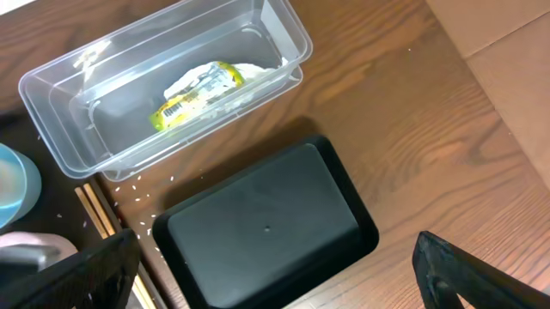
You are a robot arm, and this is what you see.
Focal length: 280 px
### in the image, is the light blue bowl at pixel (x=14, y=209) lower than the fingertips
no

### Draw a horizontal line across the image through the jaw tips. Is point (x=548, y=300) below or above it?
below

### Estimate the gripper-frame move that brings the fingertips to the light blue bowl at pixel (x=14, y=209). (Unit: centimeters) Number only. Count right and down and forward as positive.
-32, 13, 21

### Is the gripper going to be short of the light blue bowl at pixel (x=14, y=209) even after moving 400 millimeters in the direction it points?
no

